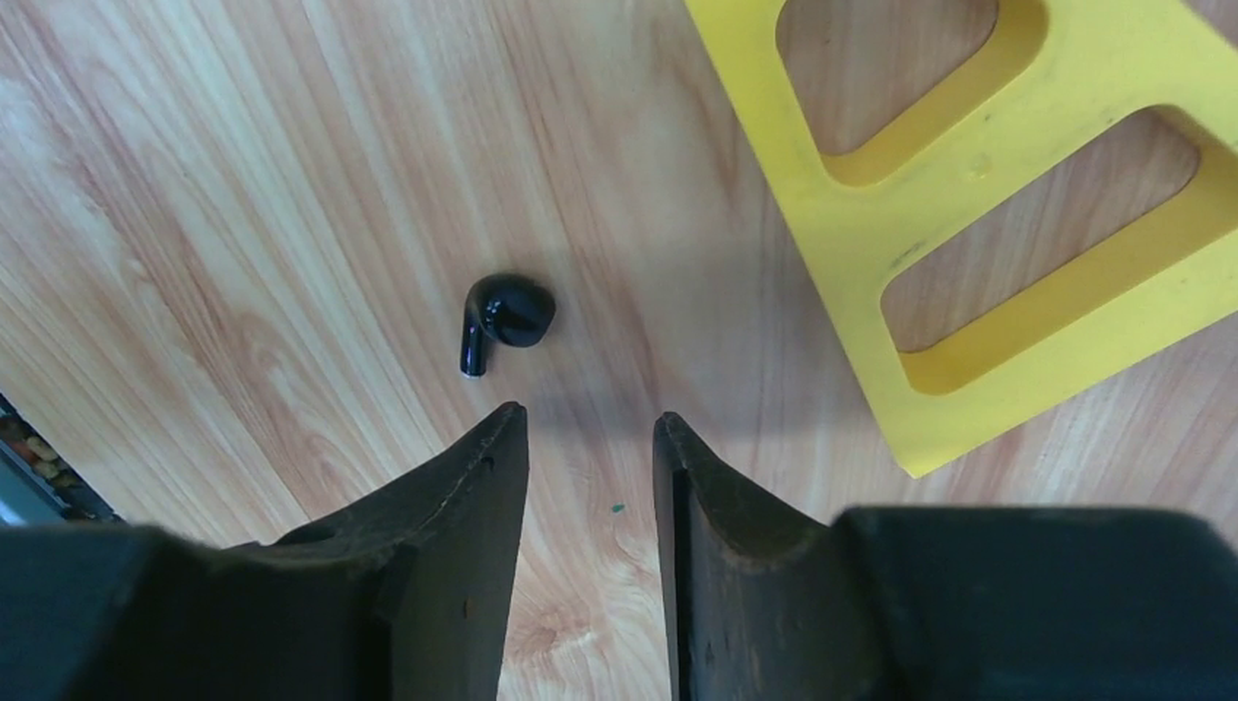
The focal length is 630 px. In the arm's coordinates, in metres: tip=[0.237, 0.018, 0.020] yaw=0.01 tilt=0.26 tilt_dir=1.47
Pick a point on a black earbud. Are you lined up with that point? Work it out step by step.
Black earbud: pixel (507, 317)
Where the gripper would land: (588, 395)
Offset right in the image ≈ -0.016 m
Offset up in the image ≈ 0.029 m
Image right, in the arm's axes = (cos(yaw), sin(yaw)) = (cos(0.01), sin(0.01)) = (1.000, 0.010)
Image up, in the arm's axes = (-sin(yaw), cos(yaw)) = (-0.010, 1.000)
Move = offset right × image right + offset up × image up = -0.016 × (1.000, 0.010) + 0.029 × (-0.010, 1.000) = (-0.016, 0.029) m
Goal = tip + move = (0.237, 0.018) + (-0.016, 0.029) = (0.221, 0.047) m
Distance to move = √((-0.016)² + 0.029²) = 0.033 m
Lined up (within 0.02 m)? 0.033 ≥ 0.02, so no
